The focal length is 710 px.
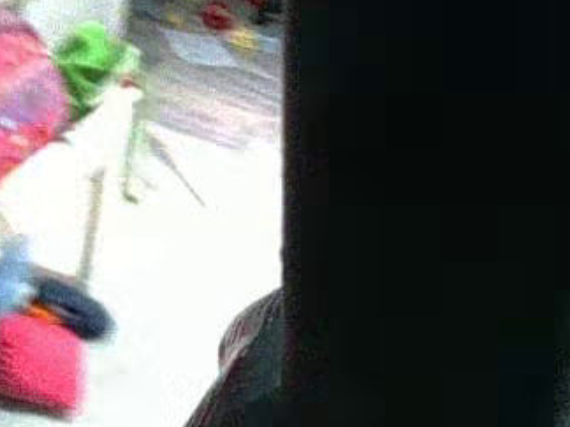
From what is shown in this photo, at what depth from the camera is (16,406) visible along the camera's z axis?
1.039 meters

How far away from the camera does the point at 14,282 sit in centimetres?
116.2

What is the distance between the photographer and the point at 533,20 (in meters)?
0.052

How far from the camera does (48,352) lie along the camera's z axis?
41.71 inches
